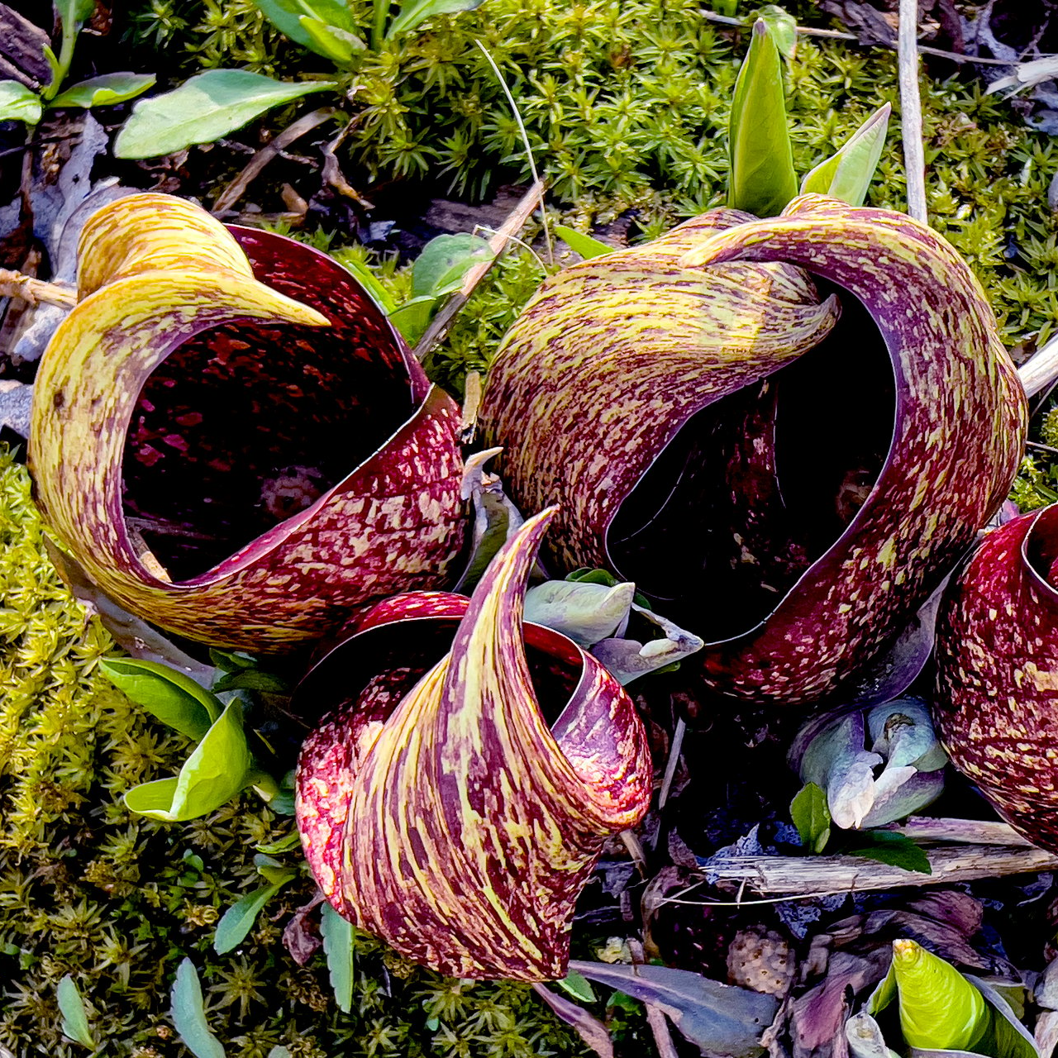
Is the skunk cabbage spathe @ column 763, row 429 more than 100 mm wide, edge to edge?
no

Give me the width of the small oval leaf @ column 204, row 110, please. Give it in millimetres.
approx. 11 mm

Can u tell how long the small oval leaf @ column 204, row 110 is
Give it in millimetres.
approx. 39 mm

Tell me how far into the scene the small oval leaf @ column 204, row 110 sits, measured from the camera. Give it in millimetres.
approx. 271 mm

